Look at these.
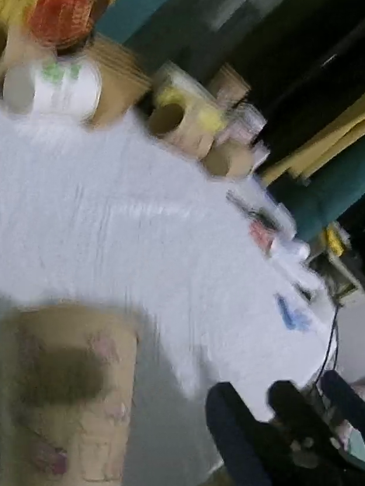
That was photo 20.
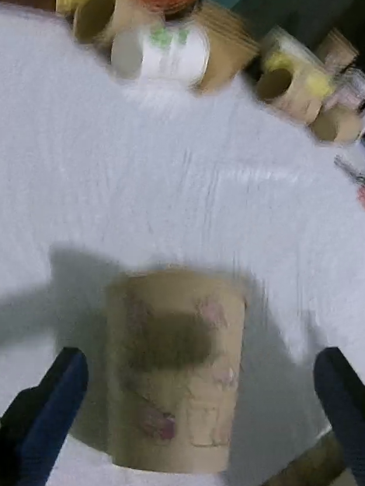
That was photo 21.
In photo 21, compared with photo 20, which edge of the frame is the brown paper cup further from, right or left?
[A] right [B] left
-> [B]
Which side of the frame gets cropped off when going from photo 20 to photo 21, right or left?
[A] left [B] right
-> [B]
